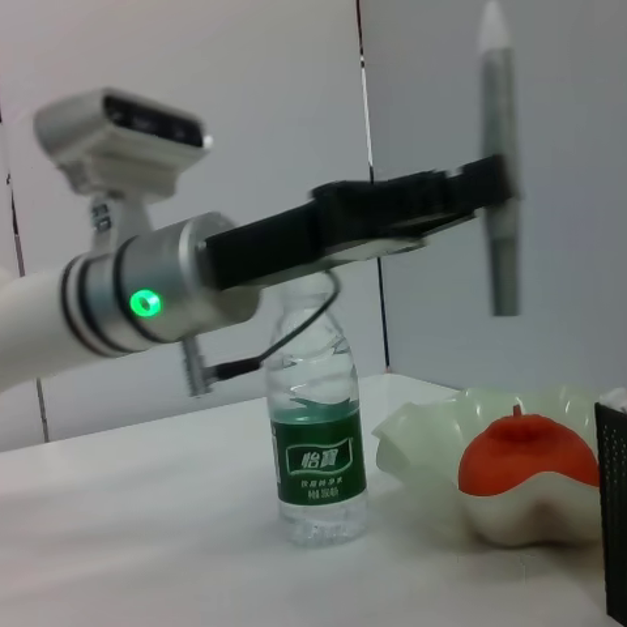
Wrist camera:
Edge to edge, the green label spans 5.6 centimetres.
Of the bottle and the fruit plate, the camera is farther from the fruit plate.
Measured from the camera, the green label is 49.9 centimetres away.
